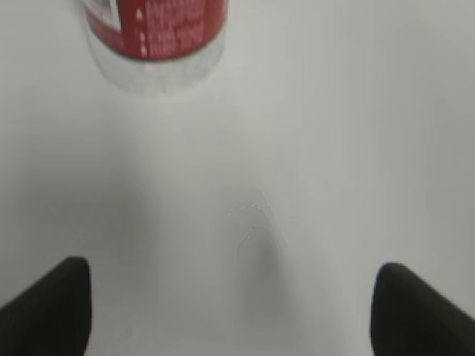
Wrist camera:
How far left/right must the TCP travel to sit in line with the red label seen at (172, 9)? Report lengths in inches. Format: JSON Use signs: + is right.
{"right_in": -0.9}

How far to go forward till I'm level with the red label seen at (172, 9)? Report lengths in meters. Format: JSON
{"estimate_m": 0.081}

